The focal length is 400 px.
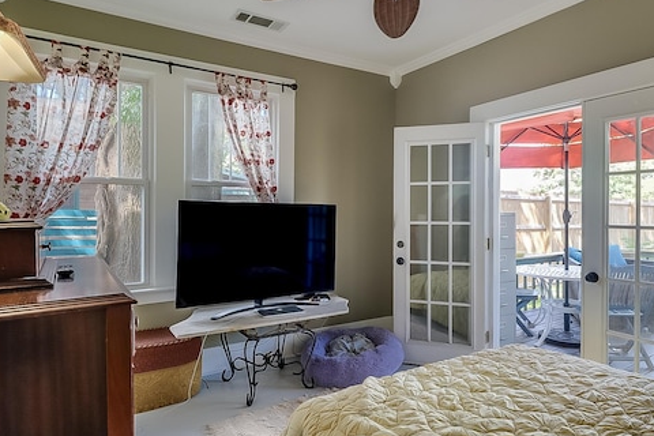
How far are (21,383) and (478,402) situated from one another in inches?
46.1

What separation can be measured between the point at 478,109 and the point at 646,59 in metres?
1.13

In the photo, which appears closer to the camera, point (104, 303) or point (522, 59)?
point (104, 303)

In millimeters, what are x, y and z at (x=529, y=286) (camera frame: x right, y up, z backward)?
(2721, -927, -5220)

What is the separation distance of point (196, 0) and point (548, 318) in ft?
13.9

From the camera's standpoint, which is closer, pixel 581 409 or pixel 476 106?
pixel 581 409

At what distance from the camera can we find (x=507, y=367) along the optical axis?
151 cm

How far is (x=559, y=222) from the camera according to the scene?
5821 millimetres

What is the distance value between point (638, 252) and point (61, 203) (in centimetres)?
354

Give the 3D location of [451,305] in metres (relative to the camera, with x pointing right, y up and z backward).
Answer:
(1.07, -0.75, -3.34)

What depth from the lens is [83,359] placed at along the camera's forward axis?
78 cm

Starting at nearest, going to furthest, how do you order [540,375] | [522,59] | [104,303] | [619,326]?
[104,303]
[540,375]
[619,326]
[522,59]

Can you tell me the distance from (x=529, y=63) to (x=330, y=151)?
1.72 m

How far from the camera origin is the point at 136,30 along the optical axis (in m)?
2.93

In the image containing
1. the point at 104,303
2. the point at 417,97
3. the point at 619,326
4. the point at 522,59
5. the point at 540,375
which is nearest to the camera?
the point at 104,303

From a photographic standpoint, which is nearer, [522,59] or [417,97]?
[522,59]

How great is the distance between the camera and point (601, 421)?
1115 millimetres

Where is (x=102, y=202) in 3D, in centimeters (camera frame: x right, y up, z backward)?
(-157, 11, -289)

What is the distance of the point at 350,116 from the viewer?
378 centimetres

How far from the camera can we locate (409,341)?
3.46 metres

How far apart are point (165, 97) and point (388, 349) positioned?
2.52 metres

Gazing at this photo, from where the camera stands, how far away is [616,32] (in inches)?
92.8

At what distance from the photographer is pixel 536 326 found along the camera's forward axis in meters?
4.47
